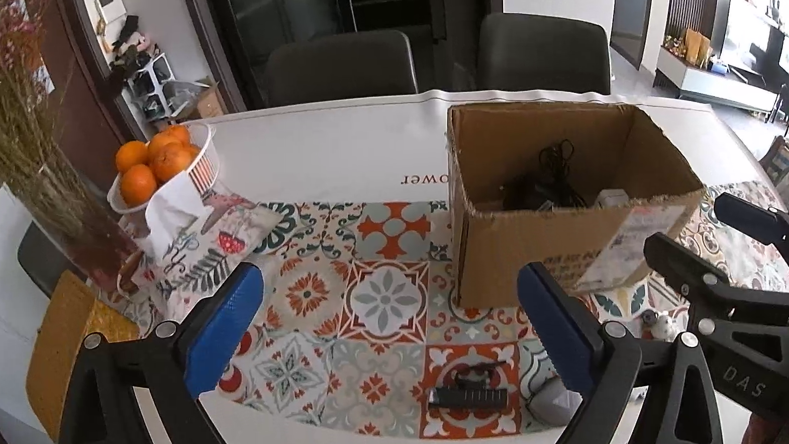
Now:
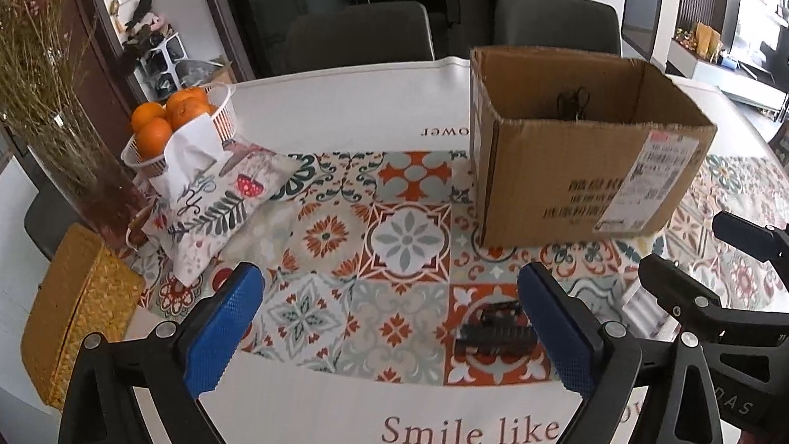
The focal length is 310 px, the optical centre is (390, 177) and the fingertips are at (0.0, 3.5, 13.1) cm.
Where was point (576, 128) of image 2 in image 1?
[551, 216]
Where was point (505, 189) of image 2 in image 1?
[478, 266]
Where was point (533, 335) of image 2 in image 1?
[504, 395]
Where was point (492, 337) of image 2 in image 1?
[463, 401]
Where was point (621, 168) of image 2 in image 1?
[599, 242]
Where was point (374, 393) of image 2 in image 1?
out of view
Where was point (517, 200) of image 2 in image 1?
[490, 275]
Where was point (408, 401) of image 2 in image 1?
out of view
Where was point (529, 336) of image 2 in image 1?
[499, 398]
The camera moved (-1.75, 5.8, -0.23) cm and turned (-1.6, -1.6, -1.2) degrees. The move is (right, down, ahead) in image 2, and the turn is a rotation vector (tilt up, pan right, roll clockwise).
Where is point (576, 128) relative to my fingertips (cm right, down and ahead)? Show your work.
In image 1: (551, 216)
Lens distortion: too large to triangulate
Depth ≈ 18.6 cm
Right of the camera ≈ 13.0 cm
Down from the camera ≈ -3.4 cm
From the fingertips = (right, down, depth) - fingertips = (13.0, -3.4, 18.6) - (0.0, 3.5, 13.1) = (13.0, -6.9, 5.5) cm
Between the fingers? no
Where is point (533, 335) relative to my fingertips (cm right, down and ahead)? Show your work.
In image 1: (504, 395)
Lens distortion: too large to triangulate
Depth ≈ 20.8 cm
Right of the camera ≈ 11.7 cm
Down from the camera ≈ 12.8 cm
From the fingertips = (right, down, depth) - fingertips = (11.7, 12.8, 20.8) - (0.0, 3.5, 13.1) = (11.7, 9.3, 7.7) cm
Between the fingers? no
